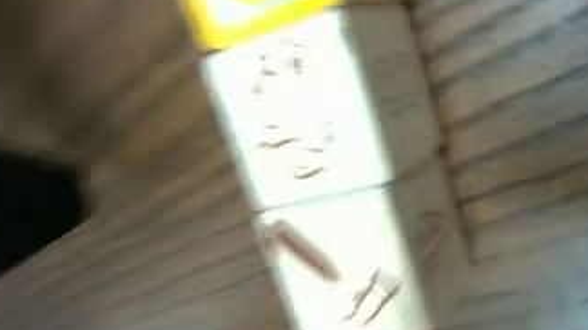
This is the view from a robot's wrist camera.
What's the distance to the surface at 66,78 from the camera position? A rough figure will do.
about 19 cm
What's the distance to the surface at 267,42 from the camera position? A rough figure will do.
about 11 cm
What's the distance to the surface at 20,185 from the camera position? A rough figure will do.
about 16 cm
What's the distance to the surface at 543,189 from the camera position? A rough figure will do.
about 12 cm
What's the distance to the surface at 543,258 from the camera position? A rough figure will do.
about 12 cm
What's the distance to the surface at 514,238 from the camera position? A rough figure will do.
about 12 cm
